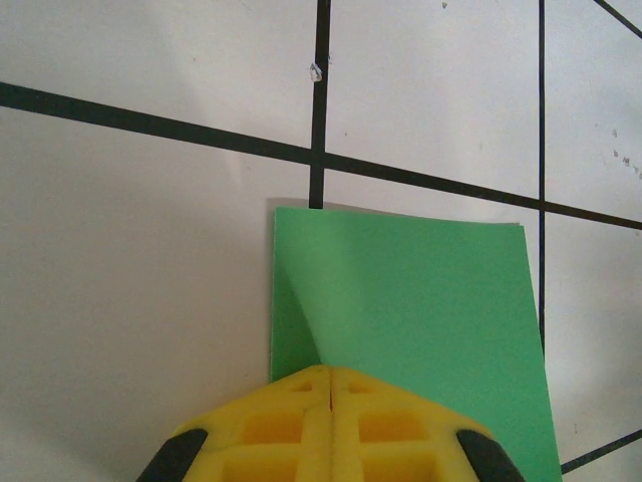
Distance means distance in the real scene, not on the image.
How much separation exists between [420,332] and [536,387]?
0.062 metres

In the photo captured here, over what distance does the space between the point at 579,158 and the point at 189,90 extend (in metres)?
0.161

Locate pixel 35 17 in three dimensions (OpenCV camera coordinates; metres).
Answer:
(-0.049, -0.039, 0.068)

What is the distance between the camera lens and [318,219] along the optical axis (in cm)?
9.6

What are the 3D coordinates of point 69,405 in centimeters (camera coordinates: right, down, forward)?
(-4.3, 2.8, 6.8)

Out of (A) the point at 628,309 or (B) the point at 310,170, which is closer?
(B) the point at 310,170

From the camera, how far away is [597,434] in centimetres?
16.6

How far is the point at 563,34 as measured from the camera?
163 mm

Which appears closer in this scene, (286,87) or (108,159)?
(108,159)

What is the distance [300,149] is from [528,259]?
9.7 centimetres

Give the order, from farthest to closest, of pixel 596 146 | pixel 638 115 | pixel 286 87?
pixel 638 115, pixel 596 146, pixel 286 87

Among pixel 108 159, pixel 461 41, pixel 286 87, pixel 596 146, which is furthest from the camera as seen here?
pixel 596 146

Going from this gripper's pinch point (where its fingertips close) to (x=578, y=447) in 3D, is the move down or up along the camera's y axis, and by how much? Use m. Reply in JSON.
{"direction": "down", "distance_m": 0.048}

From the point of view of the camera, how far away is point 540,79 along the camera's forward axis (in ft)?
0.498

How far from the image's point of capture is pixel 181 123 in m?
0.080

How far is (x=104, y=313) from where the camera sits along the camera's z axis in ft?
0.235

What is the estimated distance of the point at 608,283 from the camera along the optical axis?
17.6cm

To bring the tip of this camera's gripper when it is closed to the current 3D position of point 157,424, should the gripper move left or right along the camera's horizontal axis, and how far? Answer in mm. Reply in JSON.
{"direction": "left", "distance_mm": 32}

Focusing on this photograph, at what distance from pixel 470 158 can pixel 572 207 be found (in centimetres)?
6.6

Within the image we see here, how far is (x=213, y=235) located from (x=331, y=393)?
40 millimetres

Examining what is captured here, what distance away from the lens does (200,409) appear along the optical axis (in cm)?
8.0

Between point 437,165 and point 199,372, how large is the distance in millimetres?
88

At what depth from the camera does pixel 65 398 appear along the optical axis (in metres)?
0.068

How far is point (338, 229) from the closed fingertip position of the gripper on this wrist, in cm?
3.8

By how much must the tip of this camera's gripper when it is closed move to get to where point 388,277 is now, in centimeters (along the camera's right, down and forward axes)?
(1.7, -2.5, 1.2)

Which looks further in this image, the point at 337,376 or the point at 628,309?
the point at 628,309

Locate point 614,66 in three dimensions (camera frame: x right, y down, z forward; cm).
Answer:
(14.0, -8.4, 18.7)
